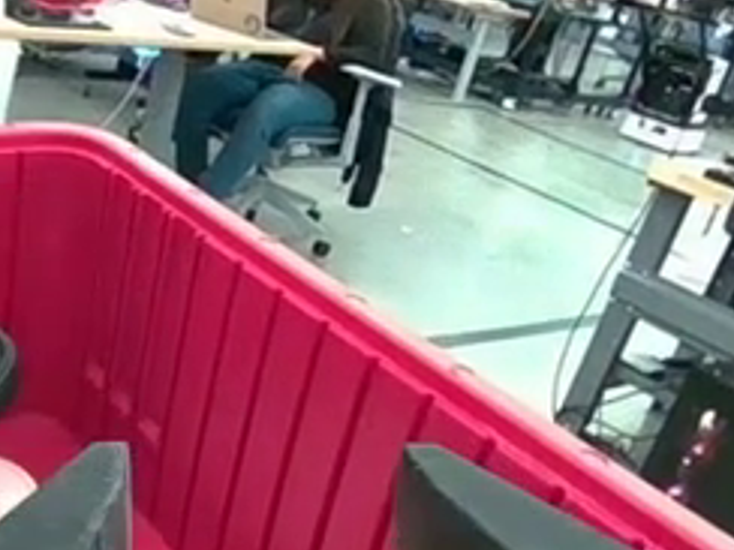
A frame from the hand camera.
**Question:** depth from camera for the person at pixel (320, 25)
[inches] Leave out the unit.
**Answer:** 135

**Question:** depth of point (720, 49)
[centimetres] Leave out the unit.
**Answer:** 647

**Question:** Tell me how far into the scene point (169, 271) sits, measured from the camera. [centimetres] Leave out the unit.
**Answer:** 52

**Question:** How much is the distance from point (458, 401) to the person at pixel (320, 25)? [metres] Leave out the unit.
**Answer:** 3.17

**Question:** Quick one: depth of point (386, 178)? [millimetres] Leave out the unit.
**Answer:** 4805

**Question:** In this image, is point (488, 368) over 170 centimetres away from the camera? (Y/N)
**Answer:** Y

